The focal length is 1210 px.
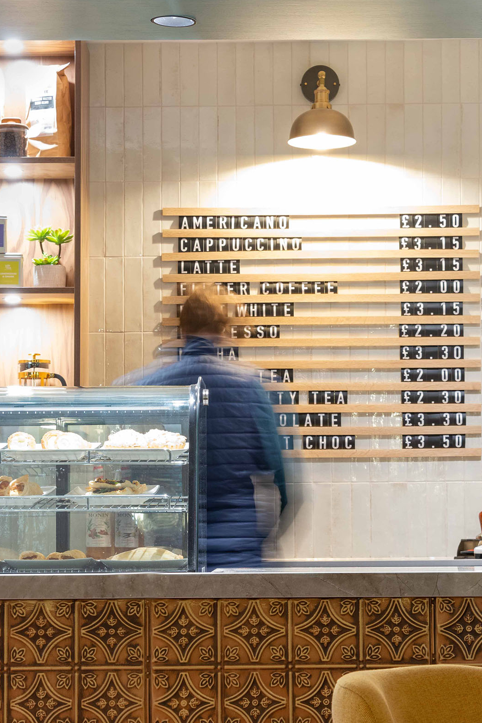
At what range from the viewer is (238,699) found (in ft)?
8.86

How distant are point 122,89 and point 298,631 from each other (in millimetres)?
3375

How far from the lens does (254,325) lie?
5.34 meters

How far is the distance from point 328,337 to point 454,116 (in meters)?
1.15

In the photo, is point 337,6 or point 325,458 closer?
point 337,6

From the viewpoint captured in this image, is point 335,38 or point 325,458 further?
point 325,458

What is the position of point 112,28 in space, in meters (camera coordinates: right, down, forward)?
(-0.34, -0.87, 3.22)

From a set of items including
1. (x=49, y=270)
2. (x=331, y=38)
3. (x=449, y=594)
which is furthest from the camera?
(x=49, y=270)

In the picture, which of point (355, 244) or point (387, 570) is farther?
point (355, 244)

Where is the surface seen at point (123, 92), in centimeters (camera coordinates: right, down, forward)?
(-53, -120, 547)

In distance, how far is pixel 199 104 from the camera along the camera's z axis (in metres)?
5.48

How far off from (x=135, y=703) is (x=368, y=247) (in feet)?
10.2

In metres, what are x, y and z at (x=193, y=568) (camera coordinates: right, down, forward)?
(-0.11, 0.48, 2.77)

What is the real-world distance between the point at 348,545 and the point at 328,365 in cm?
80

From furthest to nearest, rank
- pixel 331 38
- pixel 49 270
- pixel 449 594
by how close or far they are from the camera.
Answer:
1. pixel 49 270
2. pixel 331 38
3. pixel 449 594

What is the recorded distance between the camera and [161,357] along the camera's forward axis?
17.0ft

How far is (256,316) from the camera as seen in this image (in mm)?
5338

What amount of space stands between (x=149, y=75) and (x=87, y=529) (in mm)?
3068

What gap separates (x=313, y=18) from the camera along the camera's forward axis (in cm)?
313

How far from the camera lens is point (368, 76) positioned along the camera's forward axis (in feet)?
18.0

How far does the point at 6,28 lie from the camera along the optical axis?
323 cm

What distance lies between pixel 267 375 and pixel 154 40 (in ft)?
7.16

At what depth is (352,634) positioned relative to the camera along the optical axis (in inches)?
107
